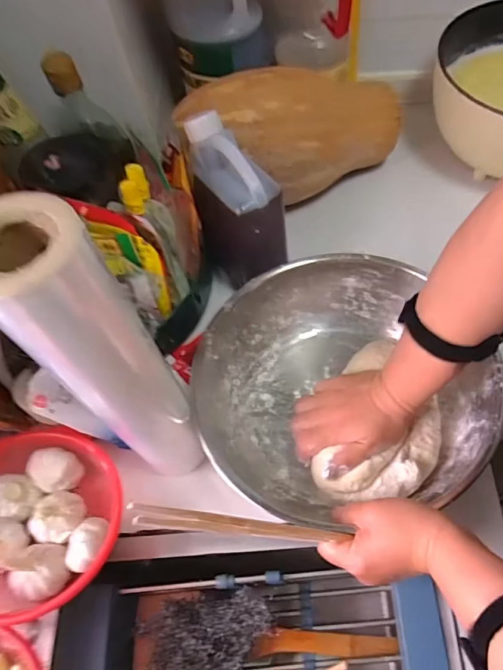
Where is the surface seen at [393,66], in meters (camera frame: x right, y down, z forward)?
(0.230, -0.397, 0.766)

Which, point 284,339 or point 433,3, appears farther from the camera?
point 433,3

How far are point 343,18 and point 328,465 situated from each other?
55.9cm

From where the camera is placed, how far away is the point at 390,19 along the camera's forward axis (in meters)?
0.718

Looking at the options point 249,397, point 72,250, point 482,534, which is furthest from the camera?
point 249,397

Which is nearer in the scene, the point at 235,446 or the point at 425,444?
the point at 425,444

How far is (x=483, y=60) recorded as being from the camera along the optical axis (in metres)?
0.716

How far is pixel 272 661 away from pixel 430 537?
273 millimetres

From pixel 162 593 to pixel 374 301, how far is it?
1.354 feet

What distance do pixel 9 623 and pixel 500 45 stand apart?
94.3 cm

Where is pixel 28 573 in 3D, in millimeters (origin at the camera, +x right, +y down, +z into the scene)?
(-204, 227, 413)

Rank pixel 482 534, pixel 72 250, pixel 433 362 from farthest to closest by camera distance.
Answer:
pixel 482 534
pixel 433 362
pixel 72 250

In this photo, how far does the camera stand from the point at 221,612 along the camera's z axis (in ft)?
1.407

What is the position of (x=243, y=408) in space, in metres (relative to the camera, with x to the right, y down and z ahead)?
(-0.005, 0.091, 0.515)

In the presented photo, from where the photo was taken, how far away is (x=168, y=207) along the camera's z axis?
51.6 centimetres

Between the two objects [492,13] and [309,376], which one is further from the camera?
[492,13]

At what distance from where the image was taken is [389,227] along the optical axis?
70.2 cm

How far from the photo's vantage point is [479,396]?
0.438m

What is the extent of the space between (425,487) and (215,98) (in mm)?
485

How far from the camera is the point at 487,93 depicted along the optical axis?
2.213 feet

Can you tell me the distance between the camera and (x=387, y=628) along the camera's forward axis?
43.0 centimetres

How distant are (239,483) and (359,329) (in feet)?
0.859

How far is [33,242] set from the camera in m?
0.294
